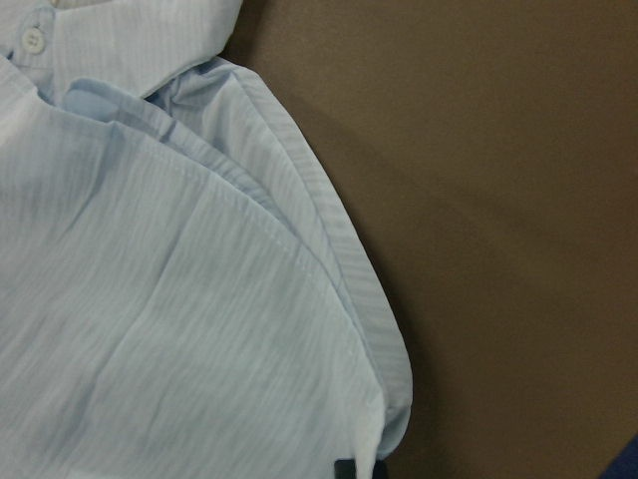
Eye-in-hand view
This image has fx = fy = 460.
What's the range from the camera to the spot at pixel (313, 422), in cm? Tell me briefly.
The camera is separated from the spot at pixel (313, 422) by 17.8 centimetres.
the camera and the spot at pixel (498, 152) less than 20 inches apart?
Yes.
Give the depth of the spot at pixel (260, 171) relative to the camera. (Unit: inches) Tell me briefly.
The spot at pixel (260, 171) sits 7.7 inches from the camera.
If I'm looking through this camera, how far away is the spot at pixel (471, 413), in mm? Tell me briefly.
Relative to the camera, the spot at pixel (471, 413) sits at a depth of 176 millimetres.
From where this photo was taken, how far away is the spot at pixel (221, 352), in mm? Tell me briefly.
The z-distance from the camera to the spot at pixel (221, 352) is 191 millimetres.
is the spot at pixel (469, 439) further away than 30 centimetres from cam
No.
